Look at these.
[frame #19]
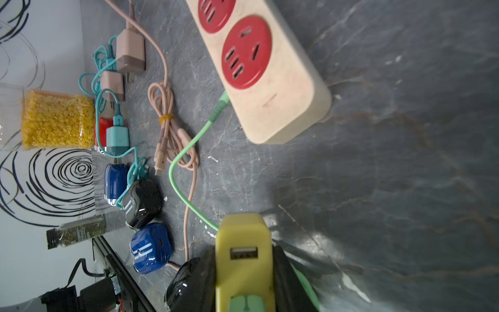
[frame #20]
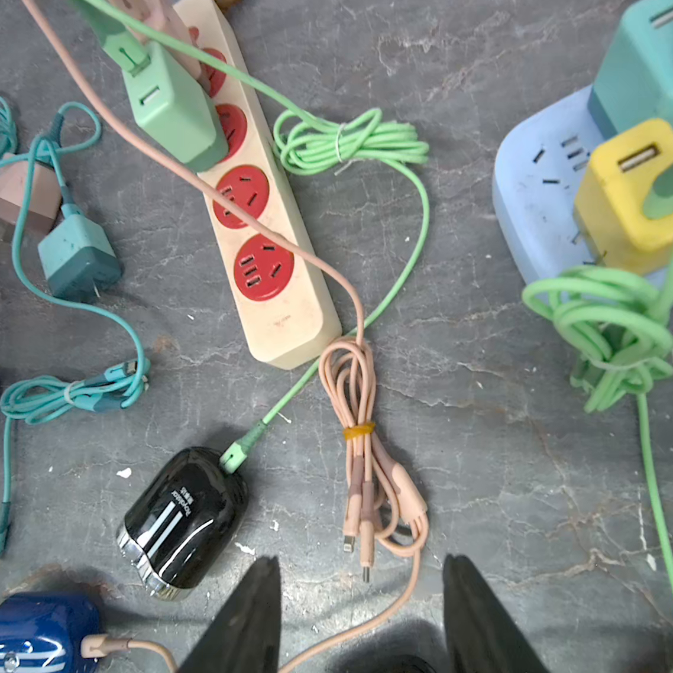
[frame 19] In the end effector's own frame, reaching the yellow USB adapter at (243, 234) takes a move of 0.1 cm to the left, 2.5 cm up and 0.9 cm back.
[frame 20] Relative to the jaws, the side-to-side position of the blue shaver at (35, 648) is 18.5 cm to the left.
